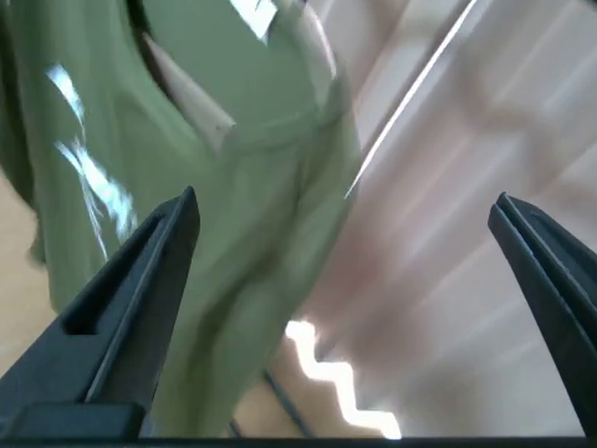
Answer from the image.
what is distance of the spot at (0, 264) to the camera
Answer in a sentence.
The distance from the camera to the spot at (0, 264) is 1088 millimeters.

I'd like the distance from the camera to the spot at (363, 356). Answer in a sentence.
The camera is separated from the spot at (363, 356) by 1032 millimeters.

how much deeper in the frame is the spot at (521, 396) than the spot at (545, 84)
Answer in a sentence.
The depth of the spot at (521, 396) exceeds that of the spot at (545, 84) by 279 millimeters.

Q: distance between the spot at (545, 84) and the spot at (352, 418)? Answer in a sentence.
The vector from the spot at (545, 84) to the spot at (352, 418) has a length of 937 millimeters.

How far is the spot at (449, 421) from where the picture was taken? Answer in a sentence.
In this image, the depth of the spot at (449, 421) is roughly 933 millimeters.

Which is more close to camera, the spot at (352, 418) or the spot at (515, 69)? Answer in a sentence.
Comparing the spot at (352, 418) and the spot at (515, 69), the smaller distance from the camera belongs to the spot at (515, 69).

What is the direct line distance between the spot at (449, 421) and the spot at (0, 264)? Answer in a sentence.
The direct distance between the spot at (449, 421) and the spot at (0, 264) works out to 1199 millimeters.

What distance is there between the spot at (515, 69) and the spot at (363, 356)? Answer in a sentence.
As the crow flies, the spot at (515, 69) to the spot at (363, 356) is 763 millimeters.

